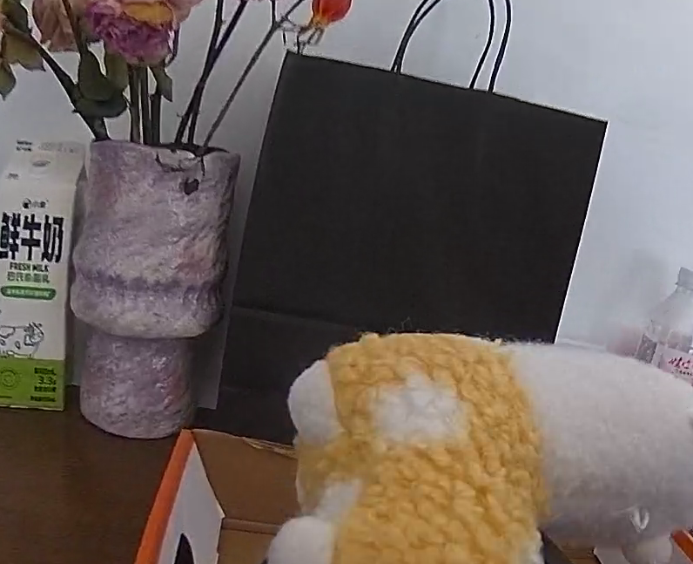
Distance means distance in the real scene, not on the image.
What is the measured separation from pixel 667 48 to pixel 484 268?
311 millimetres

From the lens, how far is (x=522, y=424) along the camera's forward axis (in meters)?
0.126

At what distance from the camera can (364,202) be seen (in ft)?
1.601

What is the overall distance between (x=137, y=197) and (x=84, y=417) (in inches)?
8.12

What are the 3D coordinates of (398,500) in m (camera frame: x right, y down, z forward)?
(0.009, 0.039, 0.111)

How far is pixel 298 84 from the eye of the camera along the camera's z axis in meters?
0.478

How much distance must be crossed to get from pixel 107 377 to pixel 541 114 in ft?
1.323

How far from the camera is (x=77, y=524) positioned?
0.389 meters

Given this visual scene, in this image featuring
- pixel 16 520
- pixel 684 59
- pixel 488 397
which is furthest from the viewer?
pixel 684 59

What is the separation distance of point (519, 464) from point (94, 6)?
1.233 ft

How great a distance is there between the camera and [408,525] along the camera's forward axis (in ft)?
0.348

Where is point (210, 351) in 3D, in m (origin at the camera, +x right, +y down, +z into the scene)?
(-0.119, 0.058, 0.554)

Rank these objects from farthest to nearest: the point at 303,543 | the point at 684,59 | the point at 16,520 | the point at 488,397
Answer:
the point at 684,59
the point at 16,520
the point at 488,397
the point at 303,543

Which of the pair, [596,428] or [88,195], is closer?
[596,428]

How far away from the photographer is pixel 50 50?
478 millimetres

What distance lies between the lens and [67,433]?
0.507 metres

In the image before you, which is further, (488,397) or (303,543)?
(488,397)

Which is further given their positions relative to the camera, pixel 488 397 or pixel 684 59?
pixel 684 59

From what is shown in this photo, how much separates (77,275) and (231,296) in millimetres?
137

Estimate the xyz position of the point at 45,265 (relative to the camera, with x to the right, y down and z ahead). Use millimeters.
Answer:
(-255, -21, 512)

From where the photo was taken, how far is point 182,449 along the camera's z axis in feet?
1.233

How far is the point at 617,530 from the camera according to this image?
0.132 meters

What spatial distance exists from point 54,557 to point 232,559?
116 mm
